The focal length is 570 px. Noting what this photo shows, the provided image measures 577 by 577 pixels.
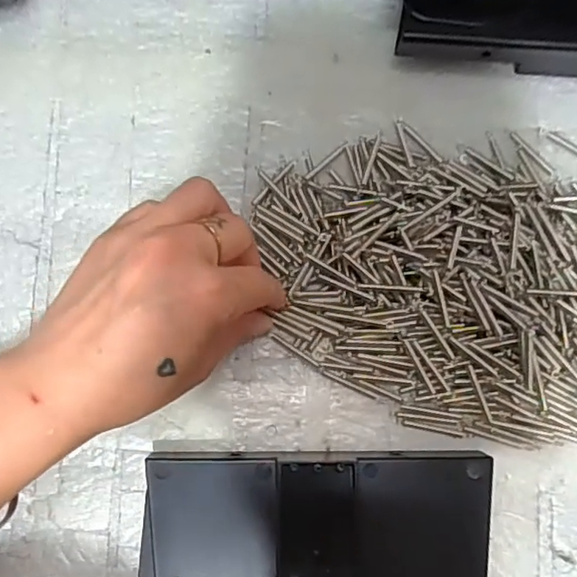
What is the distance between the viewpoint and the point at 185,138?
0.330 metres

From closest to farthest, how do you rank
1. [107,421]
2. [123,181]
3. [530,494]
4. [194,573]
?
[107,421] < [194,573] < [530,494] < [123,181]

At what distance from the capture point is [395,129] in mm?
332

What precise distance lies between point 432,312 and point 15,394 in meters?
0.199

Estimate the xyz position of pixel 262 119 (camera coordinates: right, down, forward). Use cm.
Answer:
(-1.7, -8.7, 33.3)

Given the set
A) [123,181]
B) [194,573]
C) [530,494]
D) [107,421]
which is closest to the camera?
[107,421]

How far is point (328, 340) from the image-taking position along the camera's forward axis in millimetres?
296

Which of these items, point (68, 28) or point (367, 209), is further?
point (68, 28)

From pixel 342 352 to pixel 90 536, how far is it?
0.162 meters

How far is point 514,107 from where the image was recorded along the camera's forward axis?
1.122 feet

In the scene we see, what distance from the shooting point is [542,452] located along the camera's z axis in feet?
0.956

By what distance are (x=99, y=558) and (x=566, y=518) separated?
0.238m

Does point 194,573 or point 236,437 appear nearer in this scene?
point 194,573

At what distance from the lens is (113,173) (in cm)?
32.3

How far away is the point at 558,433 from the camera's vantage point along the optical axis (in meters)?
0.292

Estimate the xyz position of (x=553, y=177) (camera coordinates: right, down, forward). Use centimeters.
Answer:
(13.6, -5.3, 33.0)

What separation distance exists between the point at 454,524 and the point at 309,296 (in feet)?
0.438

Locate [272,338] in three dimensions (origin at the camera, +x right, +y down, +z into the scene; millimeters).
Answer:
(-10, 29, 300)

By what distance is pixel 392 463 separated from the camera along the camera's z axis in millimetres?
270

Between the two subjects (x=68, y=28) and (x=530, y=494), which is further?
(x=68, y=28)

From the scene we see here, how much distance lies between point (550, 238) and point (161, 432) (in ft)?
0.717

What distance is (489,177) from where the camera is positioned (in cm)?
32.2

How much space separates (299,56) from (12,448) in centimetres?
25.7
